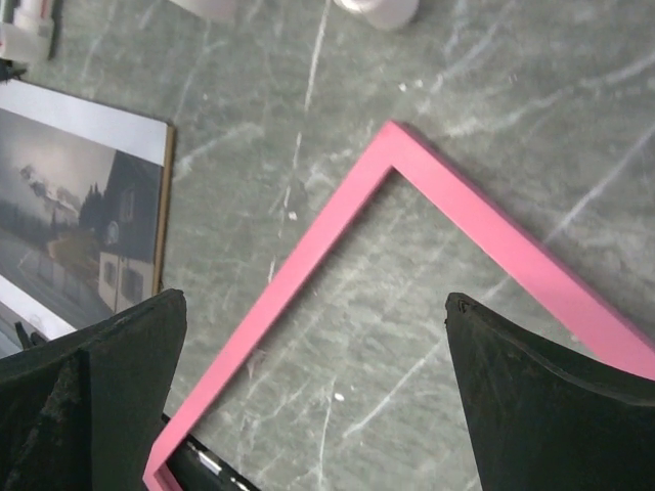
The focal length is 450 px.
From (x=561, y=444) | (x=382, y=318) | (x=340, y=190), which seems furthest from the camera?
(x=382, y=318)

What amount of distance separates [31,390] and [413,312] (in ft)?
0.818

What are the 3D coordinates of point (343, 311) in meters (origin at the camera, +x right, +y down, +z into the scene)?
(0.012, 0.048, 0.327)

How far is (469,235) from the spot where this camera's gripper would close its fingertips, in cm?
13.2

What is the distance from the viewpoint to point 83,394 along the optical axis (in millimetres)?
88

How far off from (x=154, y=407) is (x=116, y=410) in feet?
0.073

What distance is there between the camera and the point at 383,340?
0.313 metres

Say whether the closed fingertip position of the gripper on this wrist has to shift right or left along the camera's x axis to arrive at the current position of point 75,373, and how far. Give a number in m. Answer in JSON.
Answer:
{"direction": "left", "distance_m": 0.044}

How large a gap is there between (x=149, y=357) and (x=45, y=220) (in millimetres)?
497

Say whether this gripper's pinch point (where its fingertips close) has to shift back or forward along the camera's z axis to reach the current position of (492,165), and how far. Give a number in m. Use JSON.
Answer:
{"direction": "forward", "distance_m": 0.107}

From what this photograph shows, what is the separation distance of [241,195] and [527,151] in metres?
0.216

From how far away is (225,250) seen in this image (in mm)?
381

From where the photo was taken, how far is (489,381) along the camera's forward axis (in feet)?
0.350

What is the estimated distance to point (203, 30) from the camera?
1.171 ft

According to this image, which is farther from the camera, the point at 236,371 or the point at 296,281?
the point at 236,371

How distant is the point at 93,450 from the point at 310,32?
28.9 cm

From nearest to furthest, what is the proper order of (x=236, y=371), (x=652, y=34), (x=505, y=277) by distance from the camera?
(x=652, y=34) → (x=505, y=277) → (x=236, y=371)

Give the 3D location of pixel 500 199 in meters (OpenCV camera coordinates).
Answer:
(0.101, -0.027, 0.257)

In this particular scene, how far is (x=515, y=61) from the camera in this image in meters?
0.242

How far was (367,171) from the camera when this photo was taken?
277mm

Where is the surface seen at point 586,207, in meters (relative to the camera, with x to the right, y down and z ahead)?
(0.139, -0.021, 0.235)

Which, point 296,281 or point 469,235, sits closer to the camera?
point 469,235

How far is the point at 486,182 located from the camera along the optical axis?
0.853 feet

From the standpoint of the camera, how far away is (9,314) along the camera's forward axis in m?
0.609

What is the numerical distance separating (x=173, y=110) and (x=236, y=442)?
30.5 cm

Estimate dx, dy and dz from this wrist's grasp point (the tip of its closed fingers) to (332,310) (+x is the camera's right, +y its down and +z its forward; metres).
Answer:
(0.008, 0.030, 0.182)

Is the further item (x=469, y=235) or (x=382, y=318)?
(x=382, y=318)
